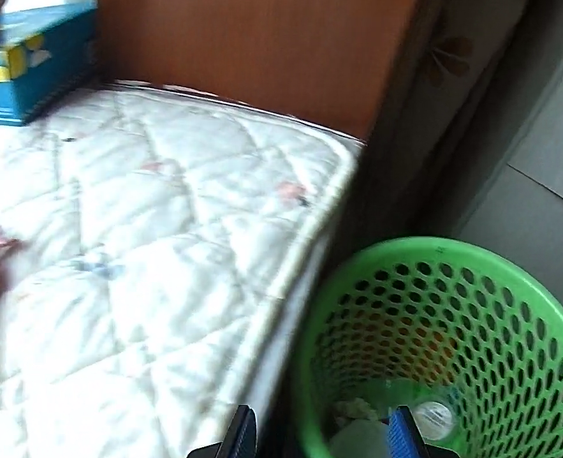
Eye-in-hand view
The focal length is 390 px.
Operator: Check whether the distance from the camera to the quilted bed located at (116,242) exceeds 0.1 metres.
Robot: yep
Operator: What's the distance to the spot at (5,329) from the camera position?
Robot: ~0.190 metres
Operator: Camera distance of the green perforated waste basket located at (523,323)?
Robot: ~0.328 metres
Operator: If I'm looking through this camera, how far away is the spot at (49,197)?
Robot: ~0.263 metres
